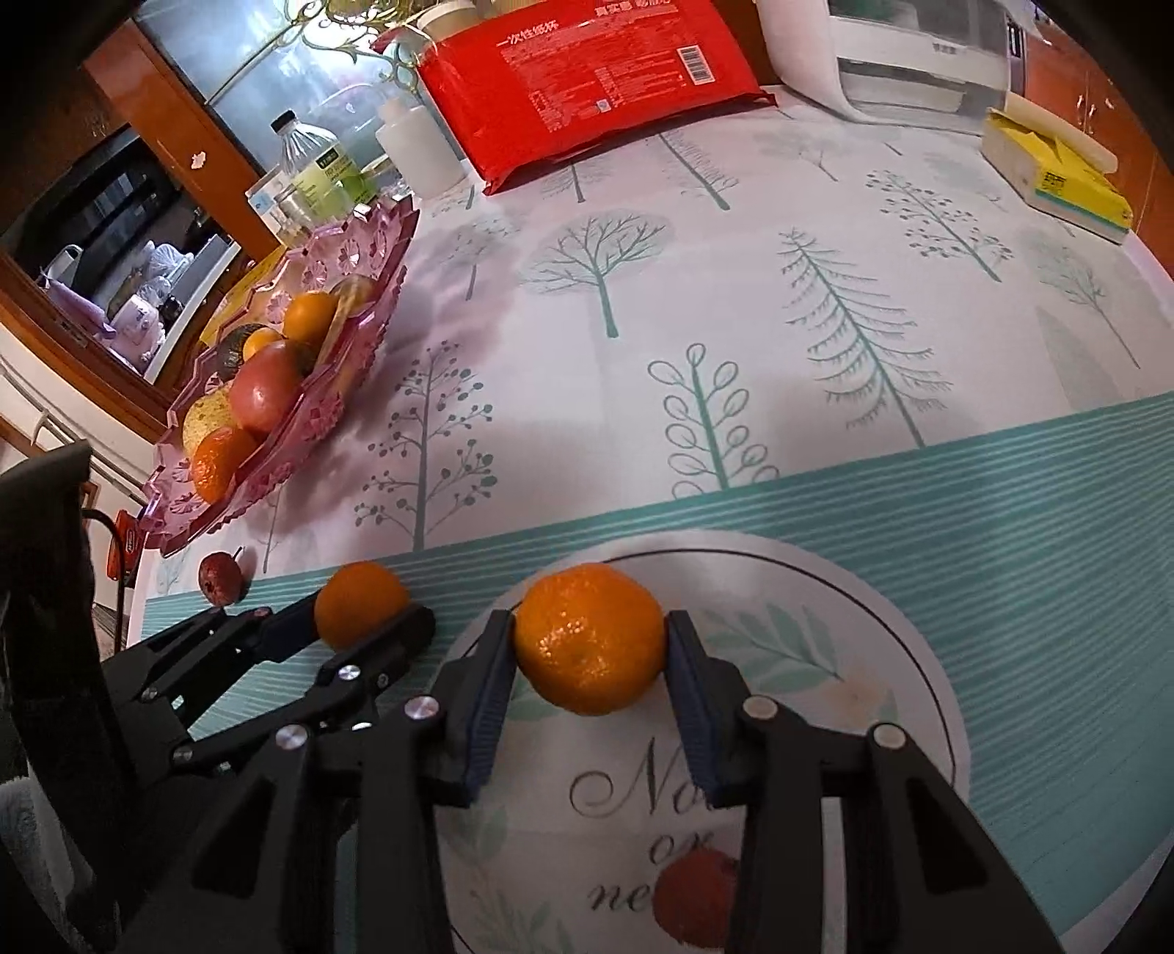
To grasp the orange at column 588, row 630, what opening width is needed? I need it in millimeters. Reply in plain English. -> 38 mm
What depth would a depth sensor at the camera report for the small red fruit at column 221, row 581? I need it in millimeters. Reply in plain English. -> Close to 200 mm.
